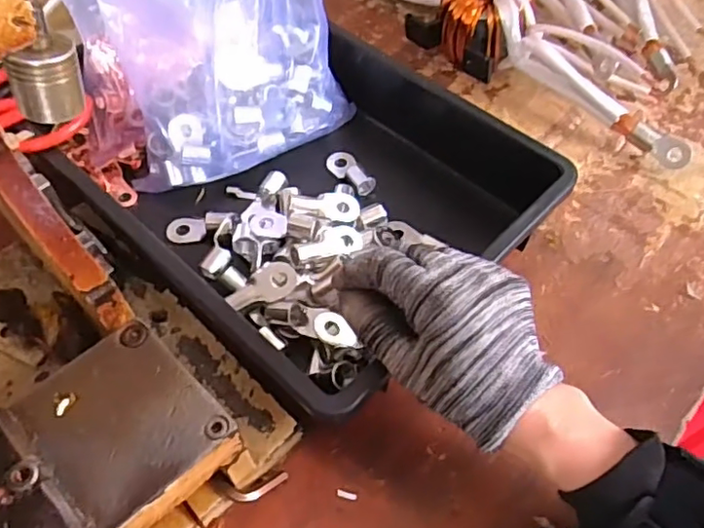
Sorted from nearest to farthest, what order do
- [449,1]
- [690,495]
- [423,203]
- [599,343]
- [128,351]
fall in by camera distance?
[690,495] → [128,351] → [599,343] → [423,203] → [449,1]

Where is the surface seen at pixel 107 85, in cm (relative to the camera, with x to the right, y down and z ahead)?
(-18.3, -13.4, 45.9)

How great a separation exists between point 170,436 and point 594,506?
201 millimetres

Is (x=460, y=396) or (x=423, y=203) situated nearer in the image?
(x=460, y=396)

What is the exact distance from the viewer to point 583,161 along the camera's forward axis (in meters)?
0.499

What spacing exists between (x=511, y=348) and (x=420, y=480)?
0.108 meters

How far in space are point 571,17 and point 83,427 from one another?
0.515 meters

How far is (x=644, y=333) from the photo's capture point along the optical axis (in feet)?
1.340

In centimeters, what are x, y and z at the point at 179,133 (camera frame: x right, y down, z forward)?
(-12.5, -9.4, 44.0)

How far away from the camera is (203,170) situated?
460 mm

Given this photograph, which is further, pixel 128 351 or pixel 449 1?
pixel 449 1

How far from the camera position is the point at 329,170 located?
1.604 ft

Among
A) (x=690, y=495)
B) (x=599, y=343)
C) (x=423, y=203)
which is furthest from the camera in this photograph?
(x=423, y=203)

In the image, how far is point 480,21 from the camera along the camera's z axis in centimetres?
52.6

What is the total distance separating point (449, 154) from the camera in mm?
519

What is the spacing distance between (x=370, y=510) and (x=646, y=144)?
1.200ft

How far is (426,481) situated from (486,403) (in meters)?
0.089

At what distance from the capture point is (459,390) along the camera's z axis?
0.286 metres

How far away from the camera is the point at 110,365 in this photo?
300 mm

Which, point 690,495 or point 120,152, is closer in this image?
point 690,495

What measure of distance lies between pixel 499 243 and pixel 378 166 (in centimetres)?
15.9

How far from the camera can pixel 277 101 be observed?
18.12 inches

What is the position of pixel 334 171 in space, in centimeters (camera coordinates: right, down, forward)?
(-1.4, -7.5, 48.8)
